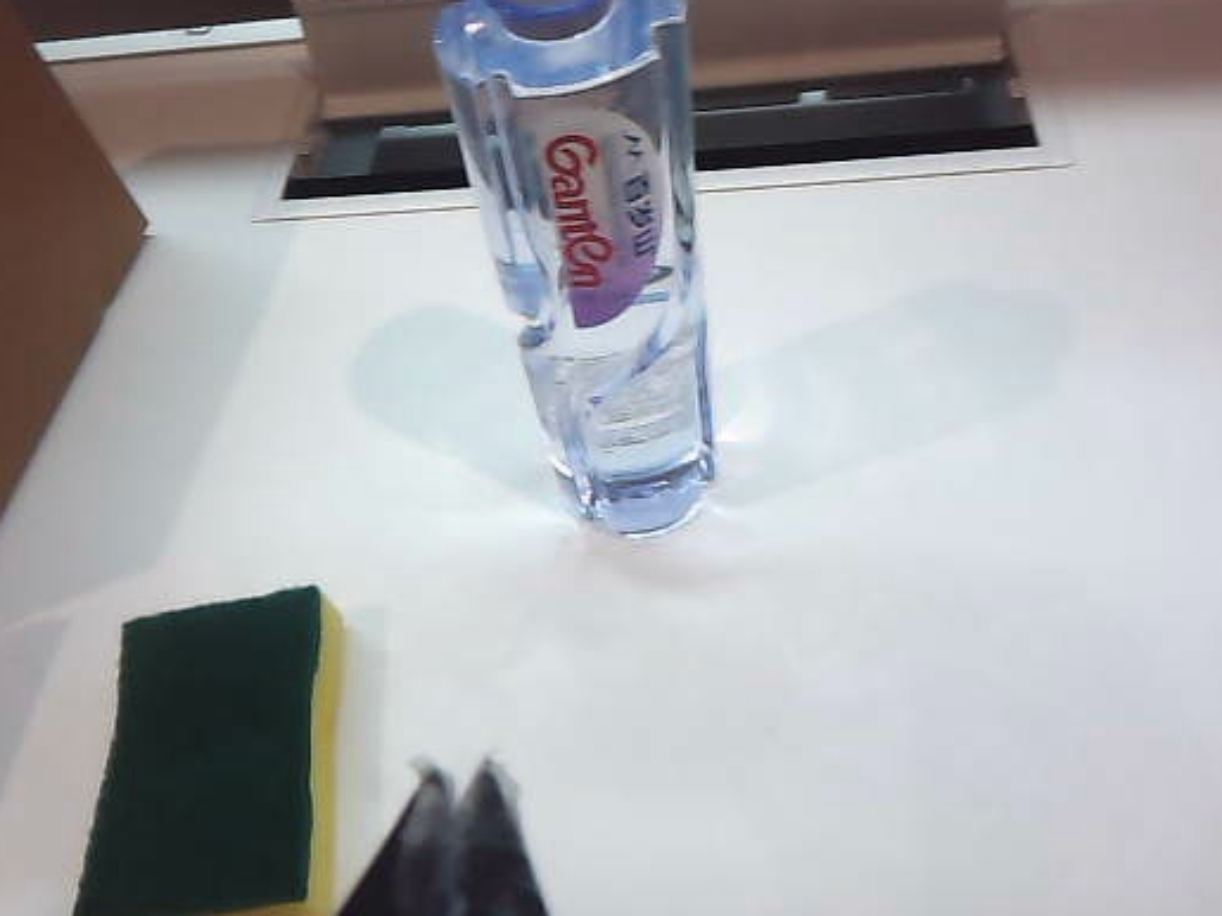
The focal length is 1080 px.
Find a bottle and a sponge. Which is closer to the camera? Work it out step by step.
Bottle: pixel (592, 200), depth: about 27.2 cm
Sponge: pixel (217, 753), depth: about 34.3 cm
Compare the depths: 27.2 < 34.3
Answer: bottle
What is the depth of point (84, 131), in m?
0.503
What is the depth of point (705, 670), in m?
0.364
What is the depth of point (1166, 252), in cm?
45.0
